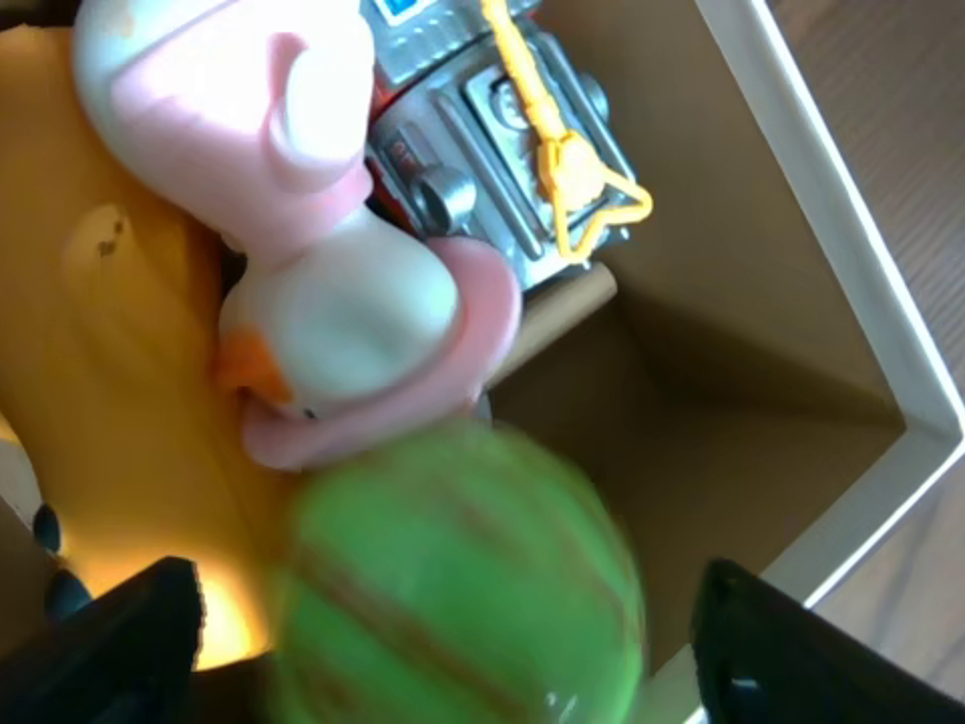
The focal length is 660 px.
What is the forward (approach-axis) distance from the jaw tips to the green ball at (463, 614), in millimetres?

8 millimetres

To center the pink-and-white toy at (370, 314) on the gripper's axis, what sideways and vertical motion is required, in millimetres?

left: 11 millimetres, up: 26 millimetres

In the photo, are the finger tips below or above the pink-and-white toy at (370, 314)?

below

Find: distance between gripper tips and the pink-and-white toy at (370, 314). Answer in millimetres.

52 millimetres

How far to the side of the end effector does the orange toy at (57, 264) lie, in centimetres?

left: 6.9 centimetres

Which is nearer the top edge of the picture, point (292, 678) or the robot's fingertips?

the robot's fingertips

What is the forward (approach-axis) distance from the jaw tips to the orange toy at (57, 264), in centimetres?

4.4 centimetres

